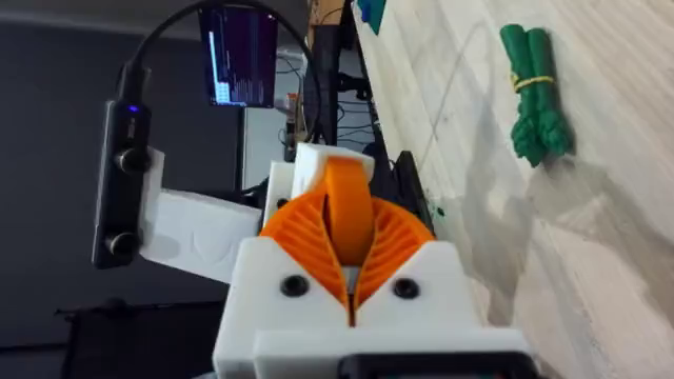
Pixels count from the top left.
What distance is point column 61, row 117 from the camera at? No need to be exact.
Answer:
It's about 1674 millimetres away.
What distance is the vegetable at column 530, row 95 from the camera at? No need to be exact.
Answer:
It's about 263 millimetres away.
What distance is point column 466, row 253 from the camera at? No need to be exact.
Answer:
It's about 368 millimetres away.
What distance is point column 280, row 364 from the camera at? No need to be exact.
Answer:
It's about 103 millimetres away.
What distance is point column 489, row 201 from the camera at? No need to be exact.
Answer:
It's about 335 millimetres away.
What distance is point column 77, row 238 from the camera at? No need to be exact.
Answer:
It's about 1561 millimetres away.
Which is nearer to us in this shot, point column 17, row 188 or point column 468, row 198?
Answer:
Point column 468, row 198, by the look of it.
